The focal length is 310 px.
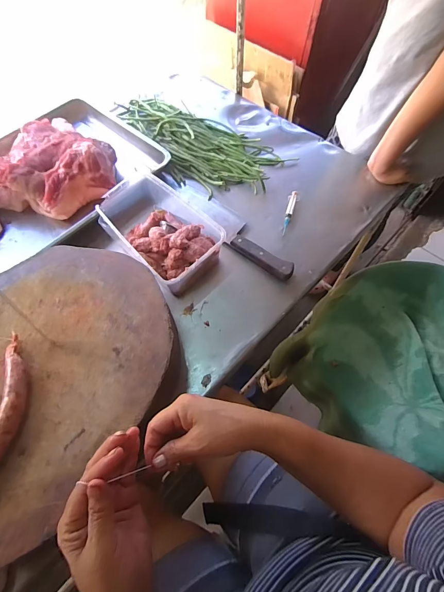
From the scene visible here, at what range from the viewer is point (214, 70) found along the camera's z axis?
4.648 ft

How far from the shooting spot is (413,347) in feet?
2.26

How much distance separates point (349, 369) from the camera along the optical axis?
0.66m

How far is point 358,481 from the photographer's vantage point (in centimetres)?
33.0

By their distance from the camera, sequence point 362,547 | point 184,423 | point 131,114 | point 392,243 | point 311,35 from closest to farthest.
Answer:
point 184,423
point 362,547
point 131,114
point 311,35
point 392,243

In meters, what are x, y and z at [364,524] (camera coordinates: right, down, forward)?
(0.156, 0.249, 0.342)

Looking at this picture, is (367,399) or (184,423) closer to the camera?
(184,423)

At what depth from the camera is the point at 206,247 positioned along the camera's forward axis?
591 millimetres

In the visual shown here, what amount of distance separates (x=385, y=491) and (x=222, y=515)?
0.30m

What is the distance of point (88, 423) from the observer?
416 millimetres

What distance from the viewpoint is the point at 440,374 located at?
0.67 meters

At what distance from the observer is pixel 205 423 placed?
32.3 centimetres

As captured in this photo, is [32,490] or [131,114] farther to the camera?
[131,114]

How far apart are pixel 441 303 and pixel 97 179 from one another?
849mm

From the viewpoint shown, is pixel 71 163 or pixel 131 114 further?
pixel 131 114

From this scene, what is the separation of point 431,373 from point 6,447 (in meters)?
0.76

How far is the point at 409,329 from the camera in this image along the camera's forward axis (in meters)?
0.71

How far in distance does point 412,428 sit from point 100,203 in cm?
74.6

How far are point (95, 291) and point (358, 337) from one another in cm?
55.0

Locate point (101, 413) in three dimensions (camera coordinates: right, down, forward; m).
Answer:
(-0.161, 0.158, 0.422)

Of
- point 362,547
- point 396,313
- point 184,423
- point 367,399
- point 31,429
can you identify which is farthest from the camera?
point 396,313

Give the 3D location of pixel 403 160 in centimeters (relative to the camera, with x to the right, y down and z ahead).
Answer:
(43.2, -32.2, 74.8)

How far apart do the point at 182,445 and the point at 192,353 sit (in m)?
0.24
